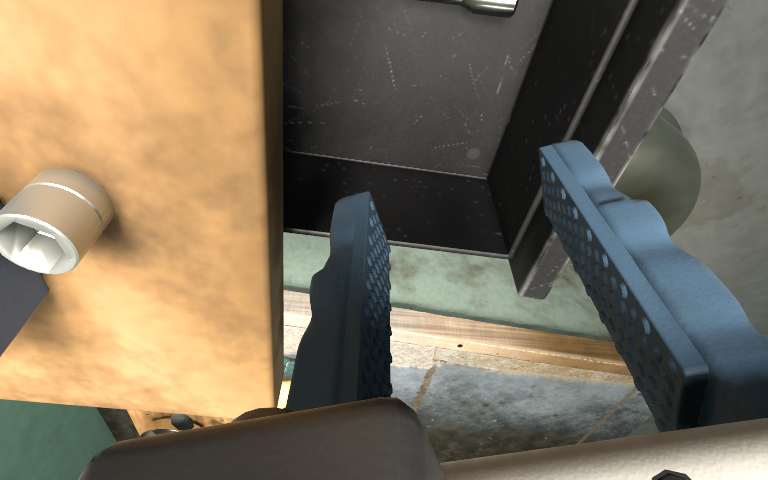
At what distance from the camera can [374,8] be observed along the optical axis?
260mm

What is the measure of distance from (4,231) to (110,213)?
1.22 inches

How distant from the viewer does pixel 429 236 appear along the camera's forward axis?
0.916 ft

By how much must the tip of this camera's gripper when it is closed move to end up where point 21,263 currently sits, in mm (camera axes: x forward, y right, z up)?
(14, -124, -15)

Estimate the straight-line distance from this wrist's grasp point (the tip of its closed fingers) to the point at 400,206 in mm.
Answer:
162

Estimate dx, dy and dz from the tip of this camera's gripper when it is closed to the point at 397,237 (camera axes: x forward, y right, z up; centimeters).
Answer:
(13.7, 0.9, -0.5)

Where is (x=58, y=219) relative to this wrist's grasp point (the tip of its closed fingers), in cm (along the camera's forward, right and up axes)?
(0.6, -10.5, 0.0)

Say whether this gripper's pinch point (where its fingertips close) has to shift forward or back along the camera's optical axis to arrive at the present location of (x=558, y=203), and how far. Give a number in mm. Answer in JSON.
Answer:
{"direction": "back", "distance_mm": 25}

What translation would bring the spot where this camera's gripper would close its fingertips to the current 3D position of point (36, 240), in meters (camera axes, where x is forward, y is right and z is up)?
(0.020, -0.124, -0.007)

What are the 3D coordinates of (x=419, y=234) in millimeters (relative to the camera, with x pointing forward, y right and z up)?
(279, 23, 4)

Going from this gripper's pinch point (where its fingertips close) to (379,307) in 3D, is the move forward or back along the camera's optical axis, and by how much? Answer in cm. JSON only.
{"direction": "back", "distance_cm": 3.2}

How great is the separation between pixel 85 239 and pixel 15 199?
2.3cm

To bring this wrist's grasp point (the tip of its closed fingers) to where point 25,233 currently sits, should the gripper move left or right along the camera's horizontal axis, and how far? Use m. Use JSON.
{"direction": "left", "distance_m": 0.125}

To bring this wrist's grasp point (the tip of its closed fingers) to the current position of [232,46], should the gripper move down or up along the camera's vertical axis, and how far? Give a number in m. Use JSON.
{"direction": "up", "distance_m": 0.049}

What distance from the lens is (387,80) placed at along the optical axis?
0.946 ft

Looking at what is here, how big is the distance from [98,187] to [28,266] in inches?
1.38

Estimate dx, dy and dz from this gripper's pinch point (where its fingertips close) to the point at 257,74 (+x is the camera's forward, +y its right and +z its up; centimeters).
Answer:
(-0.3, -3.8, 4.4)

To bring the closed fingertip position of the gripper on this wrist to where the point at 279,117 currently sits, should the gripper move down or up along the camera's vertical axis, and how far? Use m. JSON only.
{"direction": "up", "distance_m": 0.041}

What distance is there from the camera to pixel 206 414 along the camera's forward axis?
28.1cm

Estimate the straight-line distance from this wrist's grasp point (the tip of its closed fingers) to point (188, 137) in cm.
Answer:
7.2
